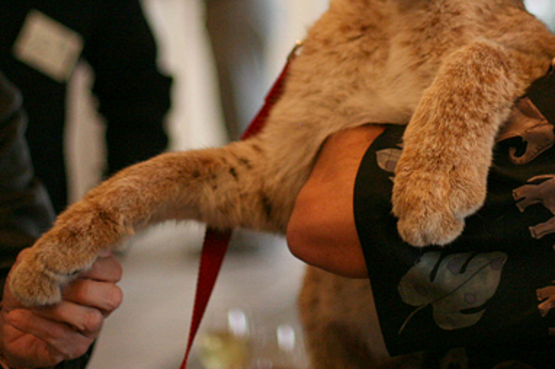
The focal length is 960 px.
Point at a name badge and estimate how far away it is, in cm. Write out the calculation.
Position in the image: (48, 47)
Edges: (23, 25), (73, 69)
Size in pixels = sqrt((73 - 23)^2 + (69 - 25)^2) = 67 px
Actual size ≈ 8.0 cm
Depth = focal length * actual size / size in pixels = 960 * 8.0 / 67 = 114.6 cm
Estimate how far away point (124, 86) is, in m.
1.33
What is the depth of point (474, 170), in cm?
52.8
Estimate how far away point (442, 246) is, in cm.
51.8
